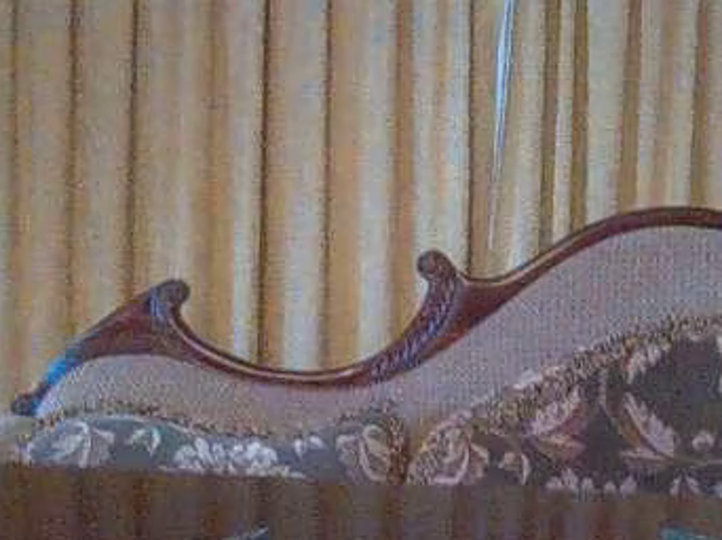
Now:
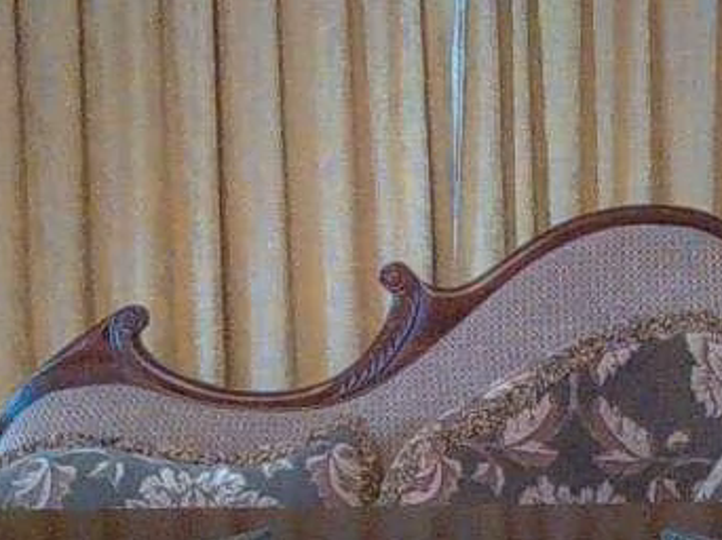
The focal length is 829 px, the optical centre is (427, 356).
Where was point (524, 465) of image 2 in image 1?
[551, 456]
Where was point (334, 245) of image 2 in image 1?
[372, 230]
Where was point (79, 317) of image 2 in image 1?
[121, 287]
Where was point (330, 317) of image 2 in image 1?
[364, 301]
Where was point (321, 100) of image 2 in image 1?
[367, 86]
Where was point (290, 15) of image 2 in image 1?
[340, 1]
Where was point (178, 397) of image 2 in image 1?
[214, 371]
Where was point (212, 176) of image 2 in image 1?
[255, 156]
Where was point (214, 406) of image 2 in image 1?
[249, 381]
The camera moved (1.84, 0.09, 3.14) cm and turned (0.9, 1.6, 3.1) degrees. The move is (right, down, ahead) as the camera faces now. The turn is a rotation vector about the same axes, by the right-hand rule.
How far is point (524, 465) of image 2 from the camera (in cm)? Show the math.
Match in image 1: (551, 456)
Lens distortion: small
With the camera's turn undone = (551, 456) rotated by (-0.9, -1.6, -3.1) degrees = (533, 463)
Disparity in x = 533 − 524 = 9 px, too small to triangulate
Depth by eye ≈ 142.3 cm
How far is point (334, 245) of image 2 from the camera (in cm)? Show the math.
Match in image 1: (372, 230)
Lens distortion: small
With the camera's turn undone = (372, 230) rotated by (-0.9, -1.6, -3.1) degrees = (342, 247)
Disparity in x = 342 − 334 = 8 px, too small to triangulate
Depth by eye ≈ 222.1 cm
